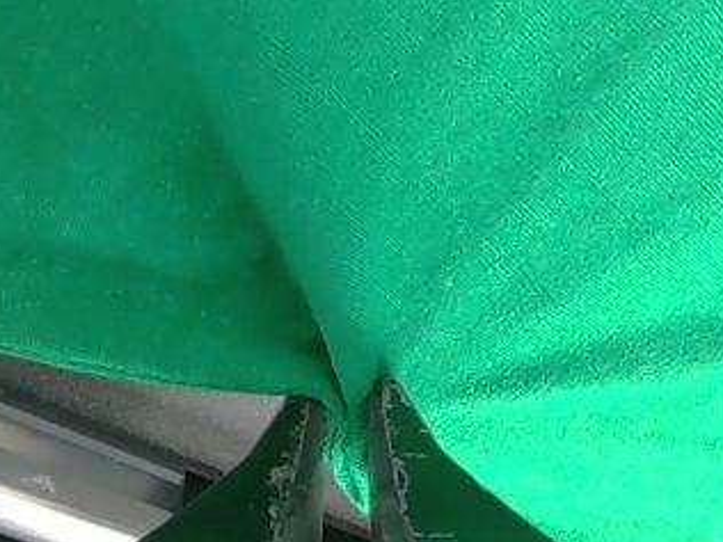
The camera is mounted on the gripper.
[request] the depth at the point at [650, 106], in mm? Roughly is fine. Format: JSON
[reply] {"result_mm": 131}
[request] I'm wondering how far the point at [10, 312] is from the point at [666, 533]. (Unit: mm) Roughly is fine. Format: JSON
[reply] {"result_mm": 143}
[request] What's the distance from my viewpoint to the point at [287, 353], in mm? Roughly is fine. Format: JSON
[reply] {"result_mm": 149}
